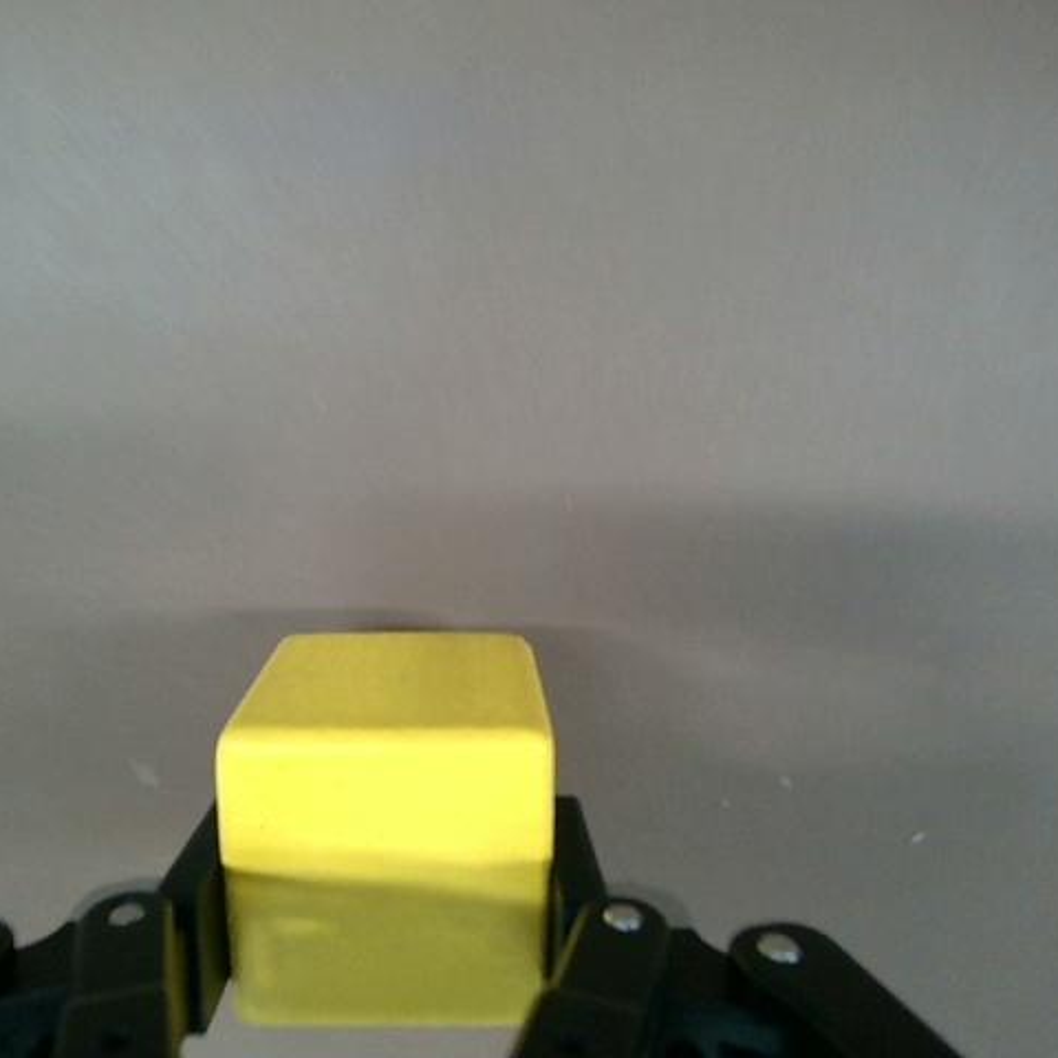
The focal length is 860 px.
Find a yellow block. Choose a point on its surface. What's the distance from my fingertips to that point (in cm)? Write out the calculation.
Where the fingertips would meet: pixel (403, 843), depth ≈ 16.4 cm
Yellow block: pixel (382, 765), depth ≈ 12.8 cm
Ahead = object depth - fingertip depth = 12.8 - 16.4 = -3.6 cm
Right of the fingertips ≈ -0.1 cm
Down from the fingertips ≈ -2.5 cm
Straight-line distance = √(ahead² + right² + down²) = √((-3.6)² + (-0.1)² + (-2.5)²) = 4.4 cm
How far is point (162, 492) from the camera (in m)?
0.197
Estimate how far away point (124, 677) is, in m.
0.206
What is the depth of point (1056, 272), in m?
0.183
